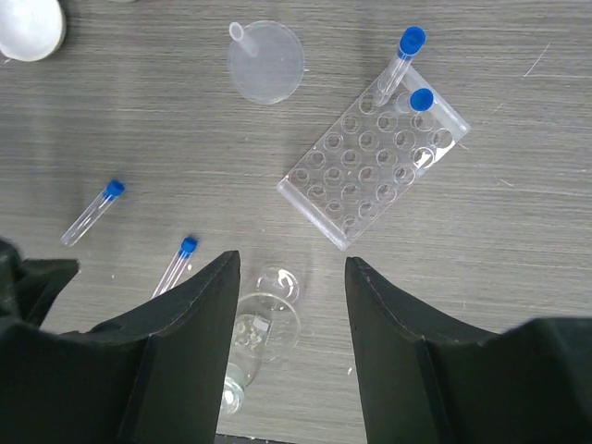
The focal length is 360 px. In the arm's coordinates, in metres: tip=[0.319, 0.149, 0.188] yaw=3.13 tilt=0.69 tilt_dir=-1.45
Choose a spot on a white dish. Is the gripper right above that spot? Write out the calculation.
White dish: at (31, 23)
Where the gripper would land: (315, 204)
Offset right in the image ≈ -0.230 m
Offset up in the image ≈ 0.147 m
Image right, in the arm's axes = (cos(yaw), sin(yaw)) = (cos(3.13), sin(3.13)) = (-1.000, 0.012)
Image up, in the arm's axes = (-sin(yaw), cos(yaw)) = (-0.012, -1.000)
Move = offset right × image right + offset up × image up = -0.230 × (-1.000, 0.012) + 0.147 × (-0.012, -1.000) = (0.228, -0.150) m
Target = tip + move = (0.319, 0.149) + (0.228, -0.150) = (0.547, -0.001) m
Distance to move = √(0.228² + (-0.150)²) = 0.273 m
Lined up (within 0.02 m)? 0.273 ≥ 0.02, so no
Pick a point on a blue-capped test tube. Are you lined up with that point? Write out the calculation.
Blue-capped test tube: at (114, 189)
Where the gripper would land: (315, 204)
Offset right in the image ≈ -0.180 m
Offset up in the image ≈ 0.012 m
Image right, in the arm's axes = (cos(yaw), sin(yaw)) = (cos(3.13), sin(3.13)) = (-1.000, 0.012)
Image up, in the arm's axes = (-sin(yaw), cos(yaw)) = (-0.012, -1.000)
Move = offset right × image right + offset up × image up = -0.180 × (-1.000, 0.012) + 0.012 × (-0.012, -1.000) = (0.180, -0.014) m
Target = tip + move = (0.319, 0.149) + (0.180, -0.014) = (0.499, 0.135) m
Distance to move = √(0.180² + (-0.014)²) = 0.181 m
Lined up (within 0.02 m)? 0.181 ≥ 0.02, so no
